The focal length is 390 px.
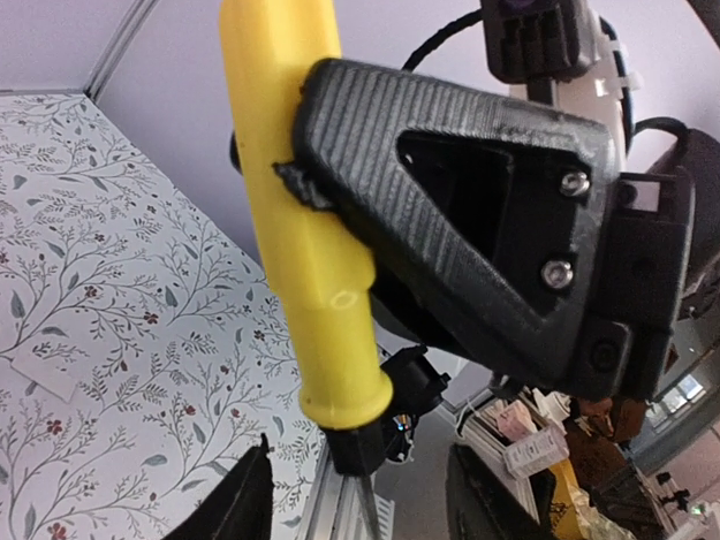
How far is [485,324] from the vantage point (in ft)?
0.226

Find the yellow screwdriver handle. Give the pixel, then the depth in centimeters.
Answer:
[307, 223], 5.7 centimeters

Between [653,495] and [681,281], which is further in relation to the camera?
[653,495]

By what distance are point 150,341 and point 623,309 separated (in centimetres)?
41.6

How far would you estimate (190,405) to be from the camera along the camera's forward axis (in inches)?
14.10

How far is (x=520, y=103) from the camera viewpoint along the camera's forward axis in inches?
2.63

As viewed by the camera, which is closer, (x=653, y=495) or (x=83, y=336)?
(x=83, y=336)

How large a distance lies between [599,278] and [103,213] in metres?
0.536

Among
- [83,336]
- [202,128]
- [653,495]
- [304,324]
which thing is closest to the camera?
[304,324]

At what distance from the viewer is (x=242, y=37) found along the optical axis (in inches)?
1.91

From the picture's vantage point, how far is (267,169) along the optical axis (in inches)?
2.12

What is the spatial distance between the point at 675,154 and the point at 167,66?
764mm

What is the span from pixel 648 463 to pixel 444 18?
13.928 feet

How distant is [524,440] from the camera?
2.548 ft

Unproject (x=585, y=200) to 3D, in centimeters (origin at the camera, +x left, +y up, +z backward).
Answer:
(-5.1, 1.6, -7.8)

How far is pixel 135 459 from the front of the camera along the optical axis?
272 mm

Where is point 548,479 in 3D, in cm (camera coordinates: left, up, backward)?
(-52.5, -58.5, -90.4)

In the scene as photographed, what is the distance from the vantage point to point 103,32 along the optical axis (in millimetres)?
532
